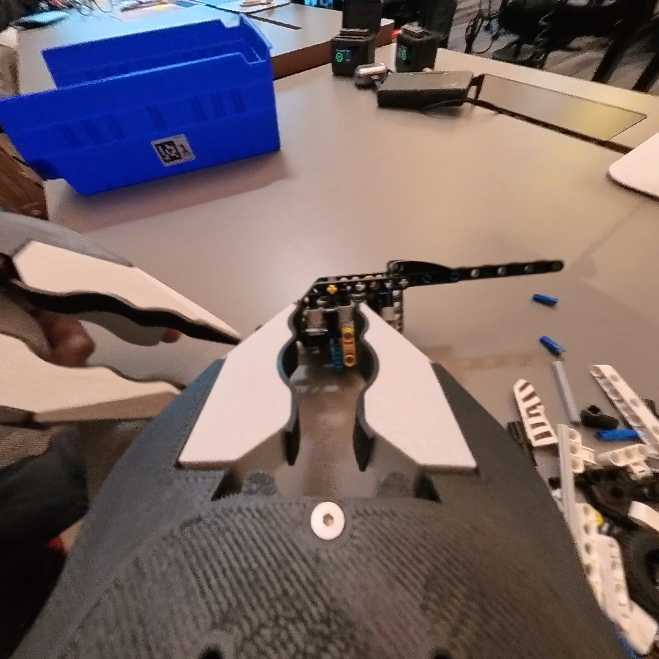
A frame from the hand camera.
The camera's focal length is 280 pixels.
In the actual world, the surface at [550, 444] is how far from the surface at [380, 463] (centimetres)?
14.2 centimetres
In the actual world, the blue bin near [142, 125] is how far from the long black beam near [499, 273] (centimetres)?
39.6 centimetres
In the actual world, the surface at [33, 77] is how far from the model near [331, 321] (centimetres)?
91.5 centimetres
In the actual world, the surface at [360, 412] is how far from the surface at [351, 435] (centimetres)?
10.3 centimetres
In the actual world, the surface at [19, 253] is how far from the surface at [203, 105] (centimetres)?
29.2 centimetres
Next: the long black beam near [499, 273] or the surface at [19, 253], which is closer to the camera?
the surface at [19, 253]
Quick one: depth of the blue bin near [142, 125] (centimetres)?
31.1 centimetres
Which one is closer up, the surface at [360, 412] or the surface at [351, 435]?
the surface at [360, 412]
